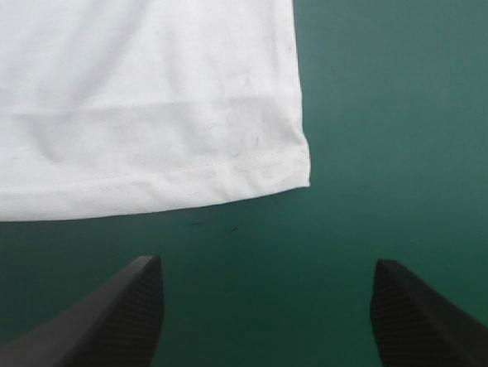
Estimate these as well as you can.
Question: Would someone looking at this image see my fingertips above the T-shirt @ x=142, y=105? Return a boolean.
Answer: False.

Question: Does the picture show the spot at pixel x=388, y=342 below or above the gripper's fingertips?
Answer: In the picture, the spot at pixel x=388, y=342 is below the gripper's fingertips.

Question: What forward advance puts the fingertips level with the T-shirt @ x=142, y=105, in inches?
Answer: The T-shirt @ x=142, y=105: 4.0 in.

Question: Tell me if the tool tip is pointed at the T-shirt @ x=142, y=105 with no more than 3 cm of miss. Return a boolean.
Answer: False

